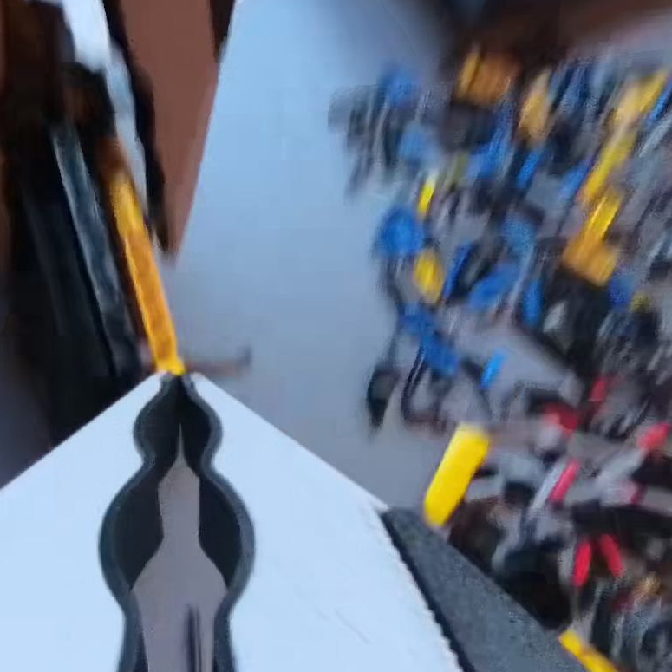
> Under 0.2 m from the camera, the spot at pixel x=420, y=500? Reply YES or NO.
NO.
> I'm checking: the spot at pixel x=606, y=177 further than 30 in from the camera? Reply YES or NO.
NO.
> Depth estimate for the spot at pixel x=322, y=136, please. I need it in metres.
I'd say 0.320 m.
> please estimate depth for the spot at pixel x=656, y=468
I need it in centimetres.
The spot at pixel x=656, y=468 sits about 31.3 cm away.
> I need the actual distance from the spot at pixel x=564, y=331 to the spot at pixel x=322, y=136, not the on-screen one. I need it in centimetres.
12.9 cm or so.
